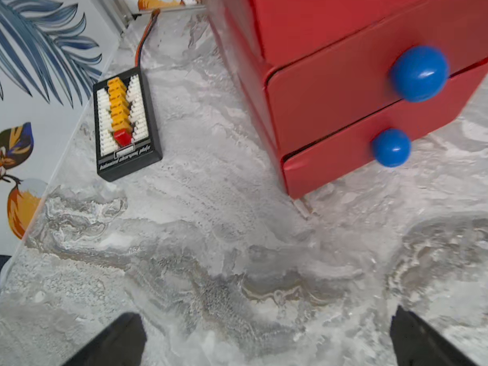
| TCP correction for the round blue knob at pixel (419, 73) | right 8.8 centimetres and up 6.8 centimetres |
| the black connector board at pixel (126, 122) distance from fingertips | 30.2 centimetres |
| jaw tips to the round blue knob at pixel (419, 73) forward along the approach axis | 10.3 centimetres |
